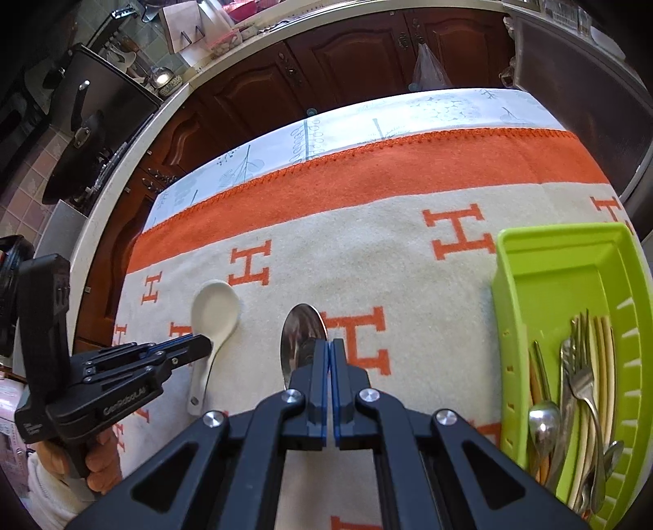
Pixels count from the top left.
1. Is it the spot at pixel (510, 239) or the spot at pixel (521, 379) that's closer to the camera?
spot at pixel (521, 379)
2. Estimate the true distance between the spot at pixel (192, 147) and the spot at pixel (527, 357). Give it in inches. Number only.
33.2
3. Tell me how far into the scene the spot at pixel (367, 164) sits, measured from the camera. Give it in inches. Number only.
8.2
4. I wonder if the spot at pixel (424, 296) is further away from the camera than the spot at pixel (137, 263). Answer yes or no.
No
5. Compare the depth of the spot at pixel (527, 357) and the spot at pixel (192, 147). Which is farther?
spot at pixel (192, 147)
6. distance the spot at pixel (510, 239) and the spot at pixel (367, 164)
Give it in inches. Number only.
5.8
